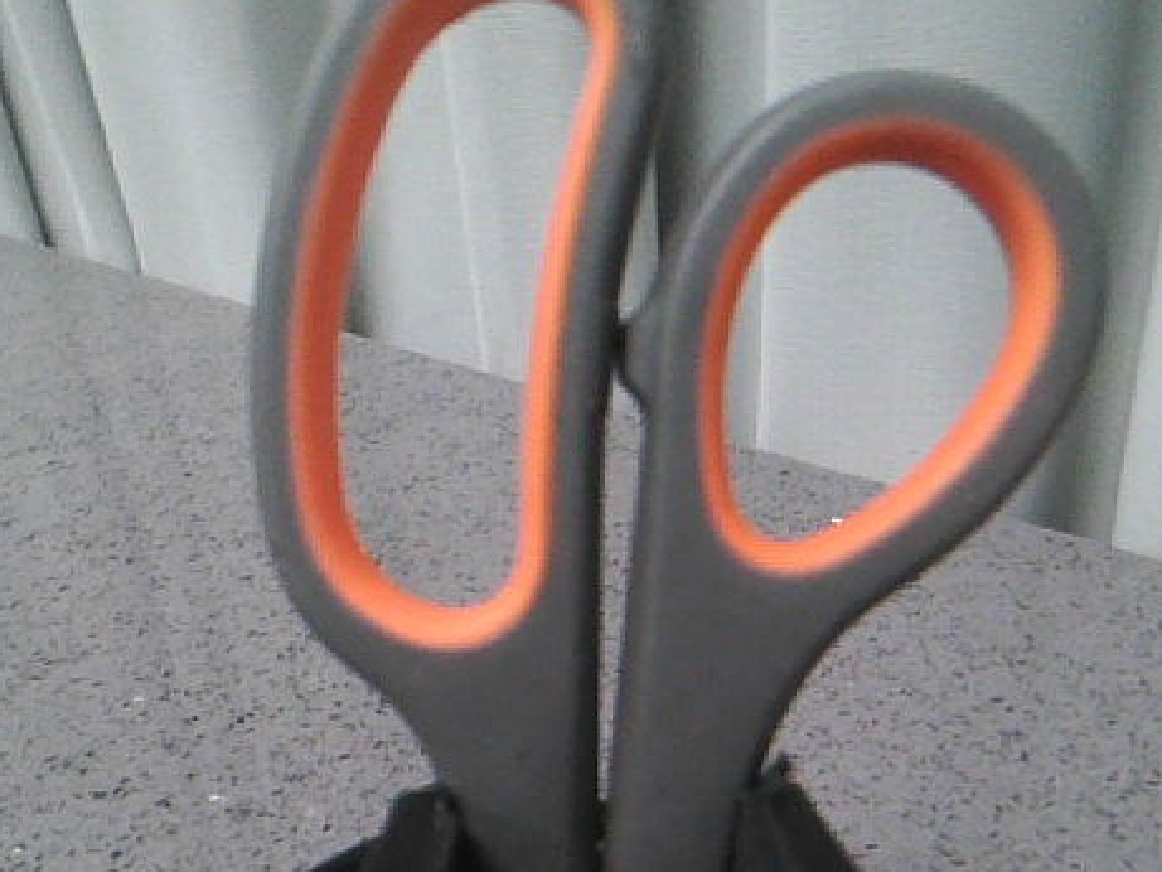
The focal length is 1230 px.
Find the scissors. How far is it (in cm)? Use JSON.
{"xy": [495, 676], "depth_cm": 11.6}
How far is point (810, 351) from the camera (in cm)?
39.5
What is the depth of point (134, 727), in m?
0.308
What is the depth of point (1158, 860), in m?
0.269
